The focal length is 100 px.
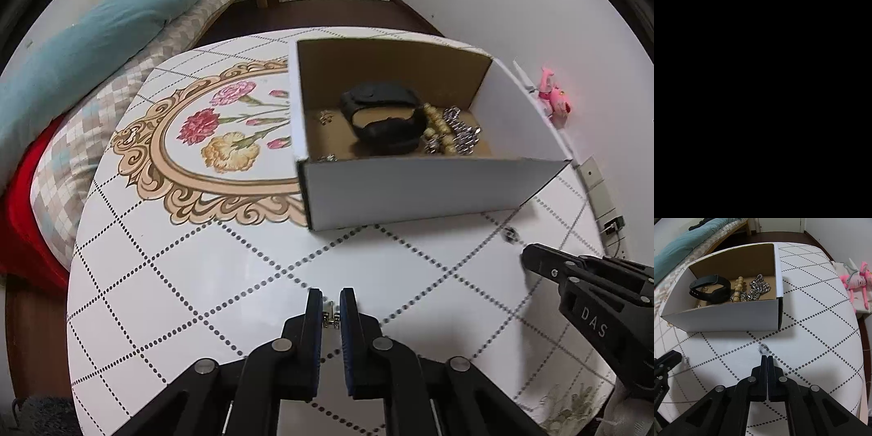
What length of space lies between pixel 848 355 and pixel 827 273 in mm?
180

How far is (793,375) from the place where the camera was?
11.8cm

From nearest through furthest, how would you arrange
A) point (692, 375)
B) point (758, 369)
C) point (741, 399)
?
point (741, 399) → point (758, 369) → point (692, 375)

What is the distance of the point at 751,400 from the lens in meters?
0.064

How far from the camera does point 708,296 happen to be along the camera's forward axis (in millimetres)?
168

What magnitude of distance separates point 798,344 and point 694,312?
135 mm

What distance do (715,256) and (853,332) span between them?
271 mm

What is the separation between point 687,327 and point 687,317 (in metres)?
0.045

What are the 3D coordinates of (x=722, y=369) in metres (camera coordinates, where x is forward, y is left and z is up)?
(0.132, 0.058, -0.060)

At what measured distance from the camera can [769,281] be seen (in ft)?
0.590

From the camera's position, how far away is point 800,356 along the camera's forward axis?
12.6cm

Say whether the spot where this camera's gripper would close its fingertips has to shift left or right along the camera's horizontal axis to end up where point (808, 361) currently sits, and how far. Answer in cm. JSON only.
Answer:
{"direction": "right", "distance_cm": 5.5}

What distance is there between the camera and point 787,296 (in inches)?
6.49

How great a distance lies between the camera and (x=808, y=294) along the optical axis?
0.163 metres

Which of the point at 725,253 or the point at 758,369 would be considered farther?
the point at 725,253

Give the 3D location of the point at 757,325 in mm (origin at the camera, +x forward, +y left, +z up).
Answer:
(129, 7, 2)

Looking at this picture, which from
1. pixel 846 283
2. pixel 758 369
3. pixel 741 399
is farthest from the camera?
pixel 846 283

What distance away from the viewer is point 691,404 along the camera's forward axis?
111 millimetres

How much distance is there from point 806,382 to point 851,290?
675 millimetres

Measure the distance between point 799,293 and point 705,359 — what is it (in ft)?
0.619

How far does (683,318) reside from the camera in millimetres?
108

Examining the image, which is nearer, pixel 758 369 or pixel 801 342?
pixel 758 369

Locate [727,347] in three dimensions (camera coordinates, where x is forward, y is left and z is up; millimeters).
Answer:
(144, 52, -29)

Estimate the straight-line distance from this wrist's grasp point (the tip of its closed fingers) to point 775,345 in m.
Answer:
0.024

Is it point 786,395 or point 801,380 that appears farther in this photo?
point 801,380

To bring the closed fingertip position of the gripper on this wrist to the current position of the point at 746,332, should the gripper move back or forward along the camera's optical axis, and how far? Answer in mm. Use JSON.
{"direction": "forward", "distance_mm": 22}

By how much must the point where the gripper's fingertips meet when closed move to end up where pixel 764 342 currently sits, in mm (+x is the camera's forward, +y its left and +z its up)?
(12, 3, 22)
